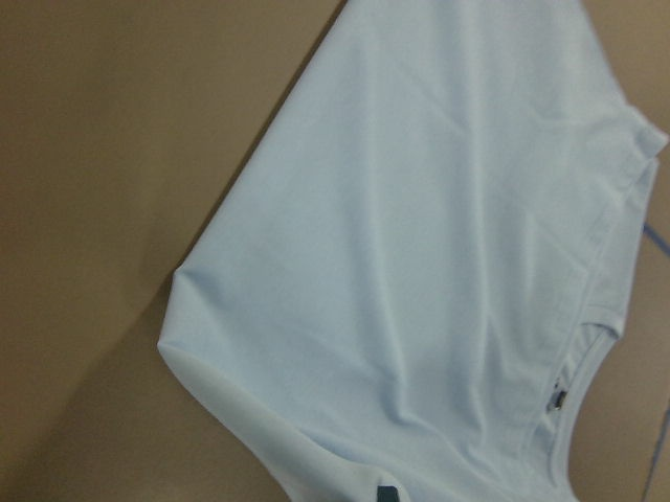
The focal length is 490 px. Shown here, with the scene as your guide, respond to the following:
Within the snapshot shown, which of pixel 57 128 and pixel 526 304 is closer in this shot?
pixel 57 128

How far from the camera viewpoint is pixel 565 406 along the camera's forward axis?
44.4 centimetres

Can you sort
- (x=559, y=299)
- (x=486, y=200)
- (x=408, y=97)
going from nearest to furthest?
(x=408, y=97) < (x=486, y=200) < (x=559, y=299)

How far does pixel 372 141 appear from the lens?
34.0 cm

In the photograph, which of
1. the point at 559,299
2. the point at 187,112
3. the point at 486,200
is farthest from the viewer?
the point at 559,299

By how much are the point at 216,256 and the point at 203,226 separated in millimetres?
19

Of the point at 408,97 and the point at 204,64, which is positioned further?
the point at 408,97

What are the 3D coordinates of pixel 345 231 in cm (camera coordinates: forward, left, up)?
(32.5, -0.7, 1.5)

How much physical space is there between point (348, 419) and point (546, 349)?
215 mm

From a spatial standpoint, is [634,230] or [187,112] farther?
[634,230]

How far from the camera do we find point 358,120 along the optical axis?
1.103 ft

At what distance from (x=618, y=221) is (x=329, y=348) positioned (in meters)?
0.355

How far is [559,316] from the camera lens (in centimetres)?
44.1

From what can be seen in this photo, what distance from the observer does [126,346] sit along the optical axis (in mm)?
257

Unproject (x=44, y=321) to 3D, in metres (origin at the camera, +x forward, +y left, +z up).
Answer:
(0.240, 0.144, -0.034)

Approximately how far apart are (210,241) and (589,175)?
1.244 feet

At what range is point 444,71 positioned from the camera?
0.379 metres

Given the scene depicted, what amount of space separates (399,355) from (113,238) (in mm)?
199

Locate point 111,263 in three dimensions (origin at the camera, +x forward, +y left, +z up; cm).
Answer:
(25.5, 11.7, -0.5)

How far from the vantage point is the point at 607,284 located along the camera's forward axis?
1.600 feet

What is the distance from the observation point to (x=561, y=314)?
442 mm

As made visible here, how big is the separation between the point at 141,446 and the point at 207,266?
102 mm

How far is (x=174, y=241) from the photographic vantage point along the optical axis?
27.1 cm
